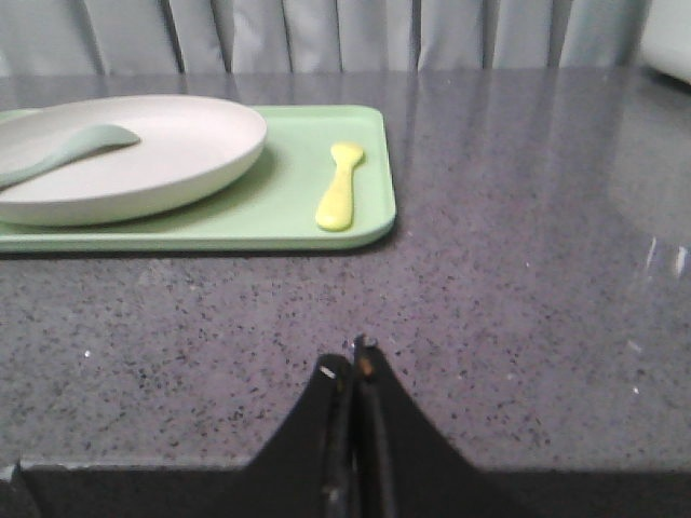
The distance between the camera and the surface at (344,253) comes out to 30.1 cm.
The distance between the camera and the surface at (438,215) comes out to 34.0 cm.
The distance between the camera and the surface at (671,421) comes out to 19.4 cm.
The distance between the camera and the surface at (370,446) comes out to 7.9 cm.
